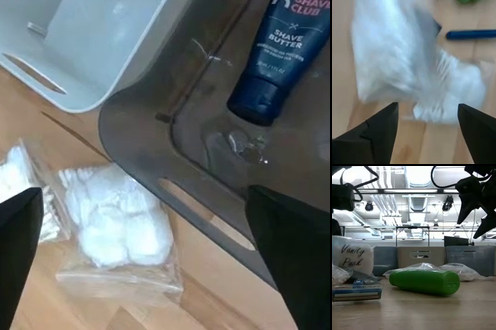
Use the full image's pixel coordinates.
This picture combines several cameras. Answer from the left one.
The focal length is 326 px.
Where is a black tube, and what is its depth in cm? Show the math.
Position in the image: (292, 32)
Edges: (264, 17), (317, 53)
Size in pixels = √((317 − 264)² + (53 − 17)²) = 64 px
Physical size ≈ 3.7 cm
Distance = focal length × physical size ÷ size in pixels = 326 × 3.7 ÷ 64 = 18.8 cm
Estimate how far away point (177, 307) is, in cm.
22.8
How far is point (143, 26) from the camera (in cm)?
24.6
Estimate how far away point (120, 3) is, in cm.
25.5
